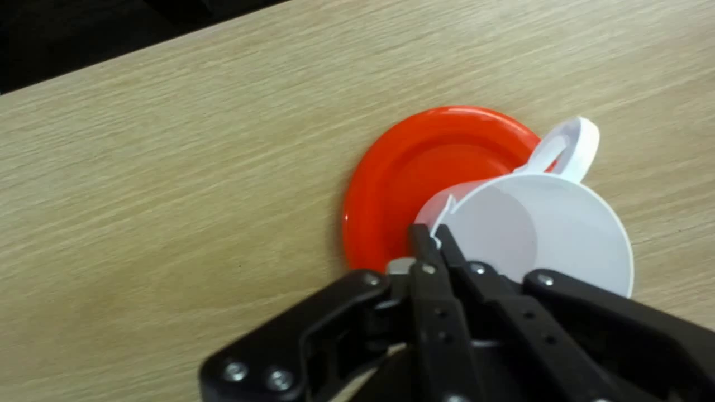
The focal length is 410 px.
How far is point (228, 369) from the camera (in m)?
0.085
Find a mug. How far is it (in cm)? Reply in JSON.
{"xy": [575, 235], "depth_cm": 17.7}
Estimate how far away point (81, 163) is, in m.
0.234
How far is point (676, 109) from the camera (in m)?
0.247
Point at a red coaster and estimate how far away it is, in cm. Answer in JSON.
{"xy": [386, 184], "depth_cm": 23.6}
